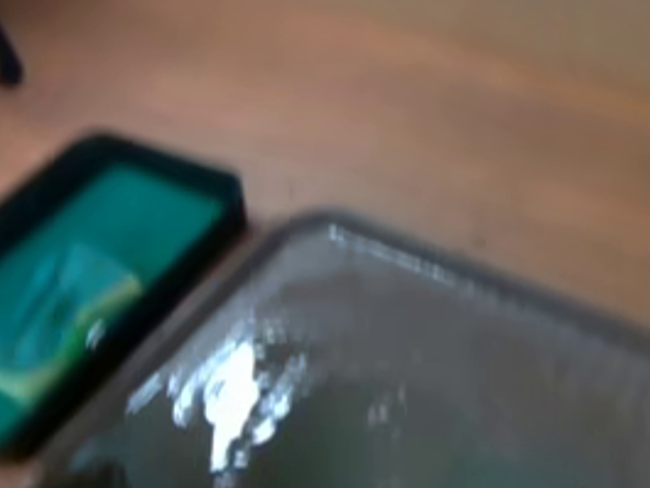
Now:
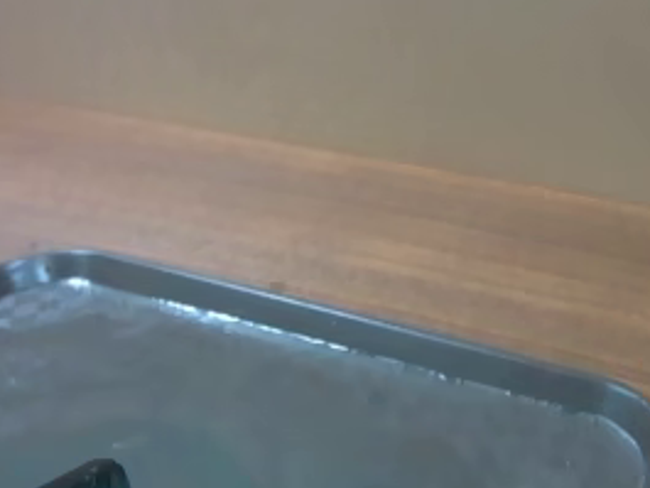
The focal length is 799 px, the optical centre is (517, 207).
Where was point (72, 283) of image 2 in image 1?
[329, 237]
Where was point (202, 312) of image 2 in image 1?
[427, 268]
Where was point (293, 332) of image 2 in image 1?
[495, 293]
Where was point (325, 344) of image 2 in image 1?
[520, 307]
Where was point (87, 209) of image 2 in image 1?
[322, 145]
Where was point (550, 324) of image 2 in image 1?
out of view
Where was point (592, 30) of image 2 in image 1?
out of view
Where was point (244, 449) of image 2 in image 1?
[469, 406]
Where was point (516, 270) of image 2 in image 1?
out of view
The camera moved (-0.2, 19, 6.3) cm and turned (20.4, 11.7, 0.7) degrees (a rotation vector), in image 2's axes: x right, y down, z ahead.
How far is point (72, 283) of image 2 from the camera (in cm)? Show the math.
Same point in image 1: (329, 237)
Lens distortion: small
With the camera's turn undone = (329, 237) rotated by (-20.4, -11.7, -0.7) degrees = (121, 558)
Shift in y = 558 - 283 = 275 px
Pixels from centre = 558 - 207 = 351 px
Depth = (focal length * move down - pixels from centre * move ahead) / shift = (799 * 19 - 351 * 6.3) / 275 = (15181 - 2211.3) / 275 = 12969.7 / 275 = 47.2 cm
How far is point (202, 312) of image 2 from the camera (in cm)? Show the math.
Same point in image 1: (427, 268)
Lens distortion: small
With the camera's turn undone = (427, 268) rotated by (-20.4, -11.7, -0.7) degrees = (238, 590)
Shift in y = 590 - 312 = 278 px
Pixels from centre = 590 - 207 = 383 px
Depth = (focal length * move down - pixels from centre * move ahead) / shift = (799 * 19 - 383 * 6.3) / 278 = (15181 - 2412.9) / 278 = 12768.1 / 278 = 45.9 cm
